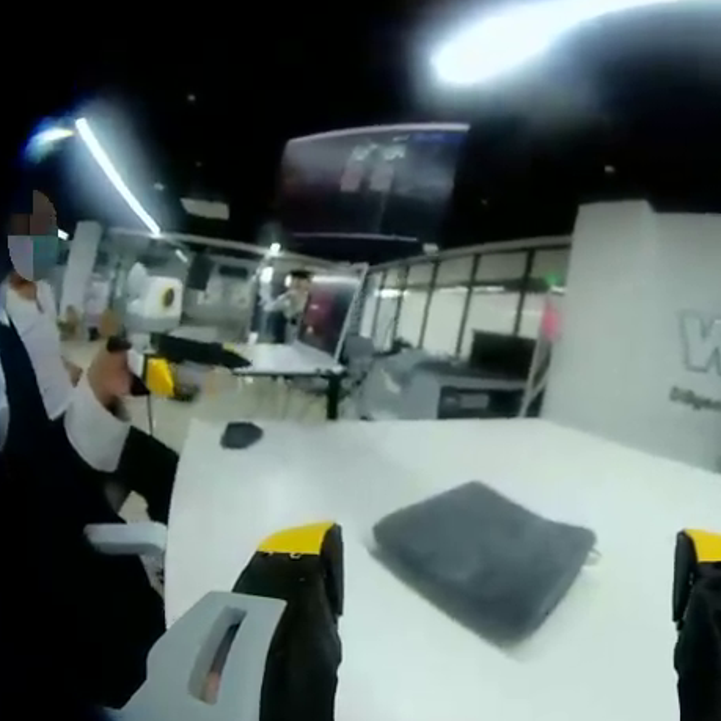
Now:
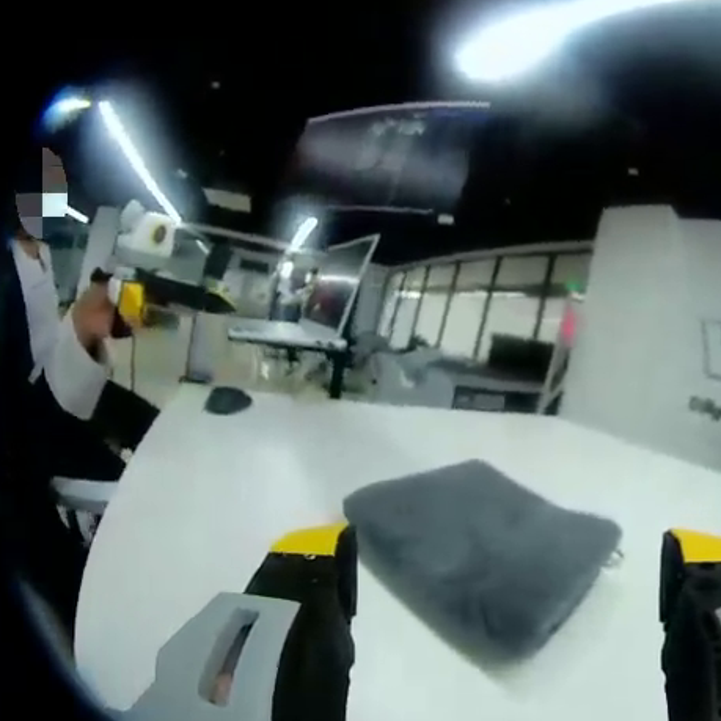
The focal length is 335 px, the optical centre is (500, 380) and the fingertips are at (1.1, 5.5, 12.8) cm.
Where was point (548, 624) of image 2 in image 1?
[543, 609]
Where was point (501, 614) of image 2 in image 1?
[507, 605]
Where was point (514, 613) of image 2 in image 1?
[517, 603]
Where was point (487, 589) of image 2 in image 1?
[495, 588]
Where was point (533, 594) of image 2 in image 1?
[530, 588]
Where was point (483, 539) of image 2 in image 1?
[489, 550]
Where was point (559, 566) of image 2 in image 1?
[549, 566]
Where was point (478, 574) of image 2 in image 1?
[487, 576]
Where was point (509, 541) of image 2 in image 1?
[509, 549]
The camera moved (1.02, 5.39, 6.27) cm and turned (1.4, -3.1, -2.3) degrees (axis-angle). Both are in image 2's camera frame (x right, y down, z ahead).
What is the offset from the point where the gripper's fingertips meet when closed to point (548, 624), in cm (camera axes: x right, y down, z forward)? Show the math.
Same point in image 1: (543, 609)
Lens distortion: too large to triangulate
Depth ~ 15.8 cm
Right of the camera ~ 2.8 cm
Down from the camera ~ 14.5 cm
From the fingertips = (right, down, depth) - fingertips = (2.8, 14.5, 15.8) - (1.1, 5.5, 12.8) = (1.7, 9.0, 3.0) cm
Would closing now pinch that exact spot? no
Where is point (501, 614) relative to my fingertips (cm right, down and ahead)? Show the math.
Same point in image 1: (507, 605)
Lens distortion: too large to triangulate
Depth ~ 16.2 cm
Right of the camera ~ 0.0 cm
Down from the camera ~ 13.8 cm
From the fingertips = (right, down, depth) - fingertips = (0.0, 13.8, 16.2) - (1.1, 5.5, 12.8) = (-1.1, 8.3, 3.4) cm
Would closing now pinch that exact spot? no
